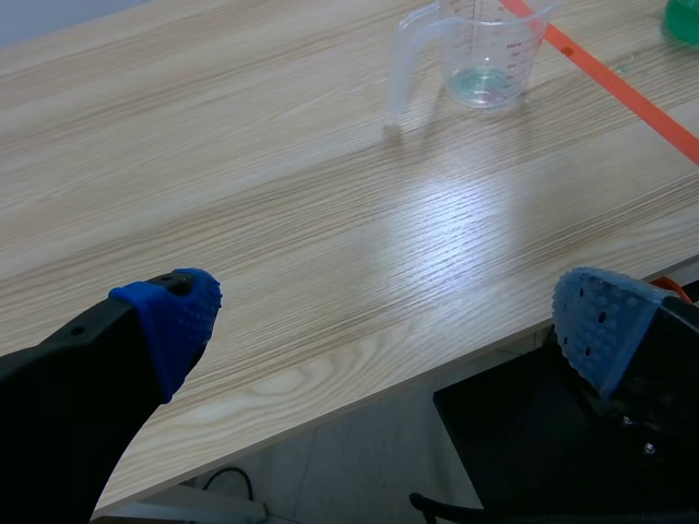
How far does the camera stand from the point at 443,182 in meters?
0.343

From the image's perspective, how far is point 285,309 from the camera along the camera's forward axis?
30.3 cm

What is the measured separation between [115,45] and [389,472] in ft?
2.812

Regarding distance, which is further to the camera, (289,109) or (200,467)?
(289,109)

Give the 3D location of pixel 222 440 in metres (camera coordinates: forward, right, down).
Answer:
(0.262, -0.080, 0.104)

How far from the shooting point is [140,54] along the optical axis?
0.502 meters

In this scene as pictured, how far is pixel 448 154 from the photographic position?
35.8cm

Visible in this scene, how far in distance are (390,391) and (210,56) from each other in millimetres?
426

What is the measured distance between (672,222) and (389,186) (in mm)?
205

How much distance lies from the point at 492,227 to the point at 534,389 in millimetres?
247

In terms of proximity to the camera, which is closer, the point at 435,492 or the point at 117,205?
the point at 117,205

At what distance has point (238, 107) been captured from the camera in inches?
16.85

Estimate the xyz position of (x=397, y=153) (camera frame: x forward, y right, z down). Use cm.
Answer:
(36.6, 3.7, -10.0)

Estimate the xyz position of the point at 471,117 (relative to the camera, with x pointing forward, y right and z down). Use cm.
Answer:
(37.7, 10.4, -13.5)

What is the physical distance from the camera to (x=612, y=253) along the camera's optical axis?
293mm

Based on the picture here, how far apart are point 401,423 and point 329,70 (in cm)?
72.9

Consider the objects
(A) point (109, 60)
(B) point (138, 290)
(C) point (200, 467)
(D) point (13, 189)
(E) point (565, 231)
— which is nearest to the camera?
(B) point (138, 290)

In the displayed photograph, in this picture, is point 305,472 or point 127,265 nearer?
point 127,265

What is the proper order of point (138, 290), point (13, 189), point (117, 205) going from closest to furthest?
point (138, 290)
point (117, 205)
point (13, 189)

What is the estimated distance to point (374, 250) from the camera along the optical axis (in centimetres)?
31.9

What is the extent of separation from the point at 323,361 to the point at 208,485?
0.797m

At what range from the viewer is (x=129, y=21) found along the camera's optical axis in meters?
0.547

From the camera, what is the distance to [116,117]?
1.456ft
